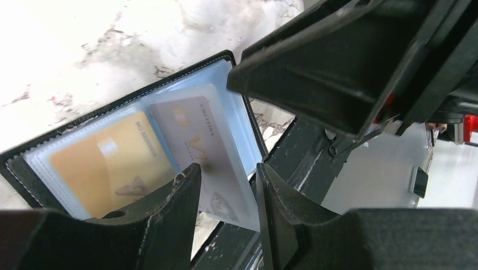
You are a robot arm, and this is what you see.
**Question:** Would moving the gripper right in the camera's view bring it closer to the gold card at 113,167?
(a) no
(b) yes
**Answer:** a

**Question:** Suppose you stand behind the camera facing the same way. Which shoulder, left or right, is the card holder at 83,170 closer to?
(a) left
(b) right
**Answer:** a

